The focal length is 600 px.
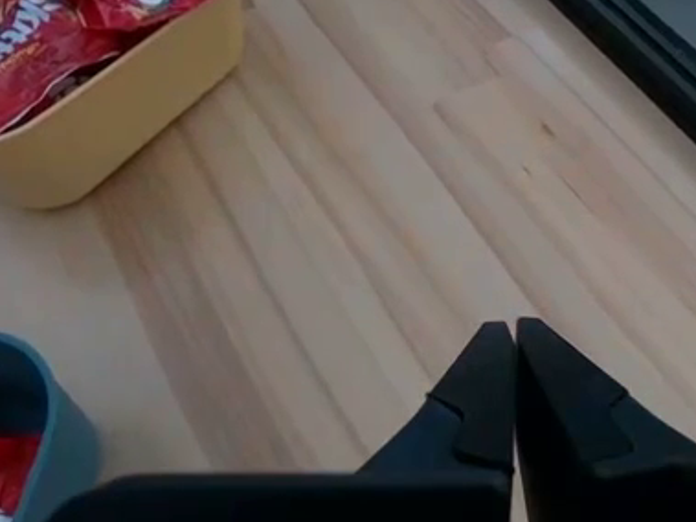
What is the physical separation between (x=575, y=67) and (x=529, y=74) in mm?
28

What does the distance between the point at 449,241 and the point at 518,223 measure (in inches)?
1.37

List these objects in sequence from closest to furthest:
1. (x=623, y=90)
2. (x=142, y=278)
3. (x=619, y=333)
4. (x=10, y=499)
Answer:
1. (x=10, y=499)
2. (x=619, y=333)
3. (x=142, y=278)
4. (x=623, y=90)

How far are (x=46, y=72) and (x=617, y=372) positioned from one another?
0.258 metres

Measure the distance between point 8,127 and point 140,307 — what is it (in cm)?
8.3

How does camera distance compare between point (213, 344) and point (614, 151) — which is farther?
point (614, 151)

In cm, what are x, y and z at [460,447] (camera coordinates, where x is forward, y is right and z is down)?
(6.1, 1.2, 1.9)

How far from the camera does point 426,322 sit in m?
0.252

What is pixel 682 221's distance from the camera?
26.8 centimetres

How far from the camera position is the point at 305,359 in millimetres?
248

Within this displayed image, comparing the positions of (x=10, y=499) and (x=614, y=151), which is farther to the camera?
(x=614, y=151)

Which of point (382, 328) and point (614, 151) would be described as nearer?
point (382, 328)

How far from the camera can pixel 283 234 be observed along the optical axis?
27.6 centimetres

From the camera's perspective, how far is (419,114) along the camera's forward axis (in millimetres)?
306

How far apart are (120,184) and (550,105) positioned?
21.8 centimetres

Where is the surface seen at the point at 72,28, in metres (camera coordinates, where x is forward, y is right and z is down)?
(0.254, -0.109, -0.093)

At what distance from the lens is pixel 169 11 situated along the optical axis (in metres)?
0.254

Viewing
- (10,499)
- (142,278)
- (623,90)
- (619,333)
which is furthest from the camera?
(623,90)

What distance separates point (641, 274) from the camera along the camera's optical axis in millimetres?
256

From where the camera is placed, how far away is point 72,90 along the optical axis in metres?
0.254

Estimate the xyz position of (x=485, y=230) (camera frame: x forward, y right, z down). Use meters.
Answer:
(0.271, 0.064, -0.014)

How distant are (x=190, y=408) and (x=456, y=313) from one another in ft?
0.367

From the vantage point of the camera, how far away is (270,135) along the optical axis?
0.997ft
